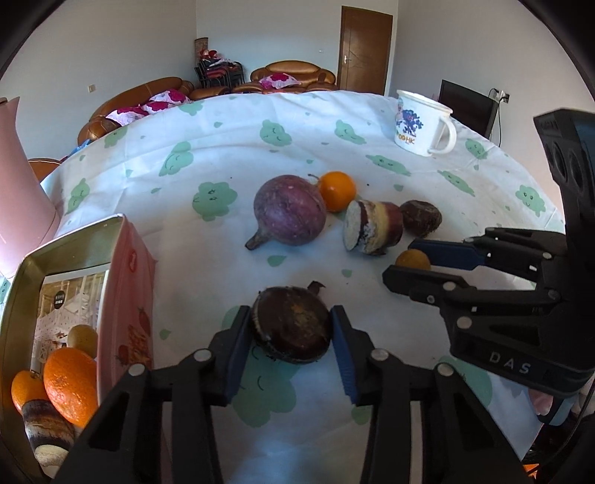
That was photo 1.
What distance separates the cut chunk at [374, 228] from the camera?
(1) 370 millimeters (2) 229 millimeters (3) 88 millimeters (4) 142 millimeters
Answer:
(4) 142 millimeters
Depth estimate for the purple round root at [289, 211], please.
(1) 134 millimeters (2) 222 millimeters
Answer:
(1) 134 millimeters
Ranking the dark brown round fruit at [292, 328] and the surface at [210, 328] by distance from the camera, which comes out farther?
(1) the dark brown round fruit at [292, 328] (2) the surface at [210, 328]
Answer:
(2) the surface at [210, 328]
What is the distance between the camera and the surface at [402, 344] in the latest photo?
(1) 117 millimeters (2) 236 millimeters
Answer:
(1) 117 millimeters
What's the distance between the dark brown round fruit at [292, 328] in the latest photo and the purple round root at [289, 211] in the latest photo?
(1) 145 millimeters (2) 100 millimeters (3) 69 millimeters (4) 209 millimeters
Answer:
(3) 69 millimeters
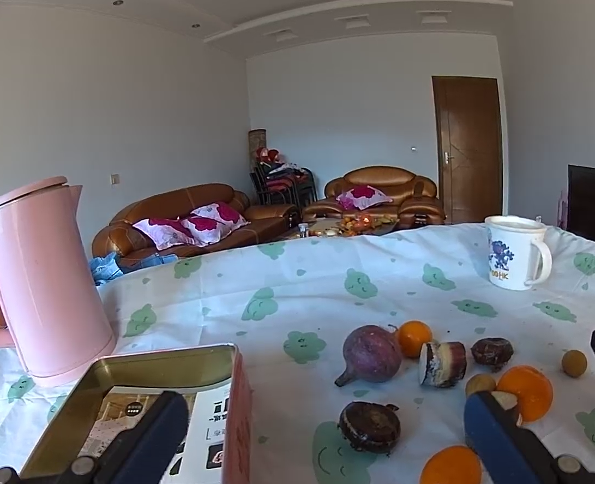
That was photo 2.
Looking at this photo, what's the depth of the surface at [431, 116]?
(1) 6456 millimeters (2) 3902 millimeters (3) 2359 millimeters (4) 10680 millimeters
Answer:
(2) 3902 millimeters
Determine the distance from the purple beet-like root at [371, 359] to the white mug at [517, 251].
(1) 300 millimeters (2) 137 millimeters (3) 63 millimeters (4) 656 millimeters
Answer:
(1) 300 millimeters
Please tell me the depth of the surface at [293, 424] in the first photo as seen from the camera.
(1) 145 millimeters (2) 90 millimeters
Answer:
(2) 90 millimeters
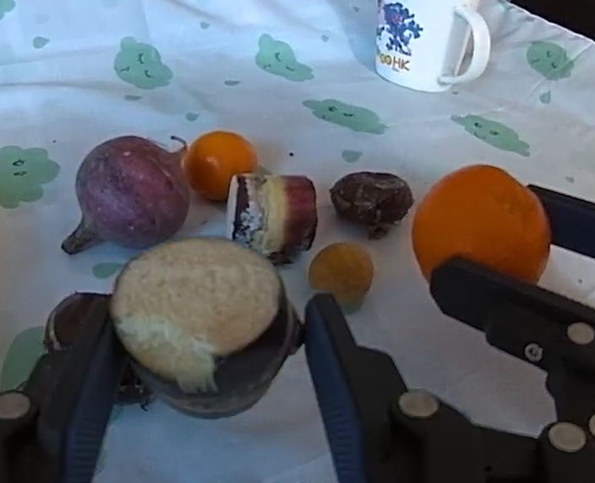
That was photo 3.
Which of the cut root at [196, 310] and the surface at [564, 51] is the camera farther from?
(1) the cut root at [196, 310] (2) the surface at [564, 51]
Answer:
(2) the surface at [564, 51]
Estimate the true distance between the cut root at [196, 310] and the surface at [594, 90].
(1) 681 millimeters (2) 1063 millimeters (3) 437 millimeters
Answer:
(3) 437 millimeters
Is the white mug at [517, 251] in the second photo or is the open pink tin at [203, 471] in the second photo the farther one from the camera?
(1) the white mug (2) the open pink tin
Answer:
(1) the white mug
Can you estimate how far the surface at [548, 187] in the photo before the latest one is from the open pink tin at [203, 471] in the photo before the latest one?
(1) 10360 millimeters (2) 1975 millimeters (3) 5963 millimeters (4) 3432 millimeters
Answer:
(4) 3432 millimeters
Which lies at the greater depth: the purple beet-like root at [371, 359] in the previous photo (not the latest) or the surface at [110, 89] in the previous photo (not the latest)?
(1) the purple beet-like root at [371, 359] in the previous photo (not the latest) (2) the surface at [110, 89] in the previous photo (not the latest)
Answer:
(2) the surface at [110, 89] in the previous photo (not the latest)
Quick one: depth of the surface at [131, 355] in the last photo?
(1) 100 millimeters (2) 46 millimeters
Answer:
(1) 100 millimeters
